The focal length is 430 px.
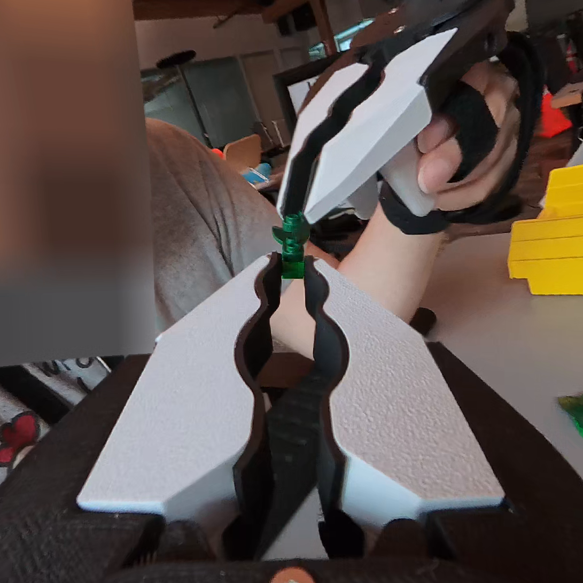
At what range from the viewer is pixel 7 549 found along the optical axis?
0.06 meters

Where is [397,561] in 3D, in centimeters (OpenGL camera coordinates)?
(1.3, -3.4, -5.3)

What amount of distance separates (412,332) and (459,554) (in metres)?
0.05

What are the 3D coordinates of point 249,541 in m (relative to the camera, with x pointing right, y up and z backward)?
(-0.031, -0.185, -0.315)

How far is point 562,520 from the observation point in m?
0.06

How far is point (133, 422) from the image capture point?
77mm

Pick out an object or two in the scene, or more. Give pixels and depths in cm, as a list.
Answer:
- bench [537,344]: 43.6 cm

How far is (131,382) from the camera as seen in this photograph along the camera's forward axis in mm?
85

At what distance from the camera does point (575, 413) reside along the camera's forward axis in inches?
12.92

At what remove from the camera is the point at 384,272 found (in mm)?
411

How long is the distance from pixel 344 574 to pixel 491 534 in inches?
0.90

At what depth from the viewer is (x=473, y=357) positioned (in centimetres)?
45.2

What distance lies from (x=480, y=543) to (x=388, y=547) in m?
0.01

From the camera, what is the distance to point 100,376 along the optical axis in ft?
1.11
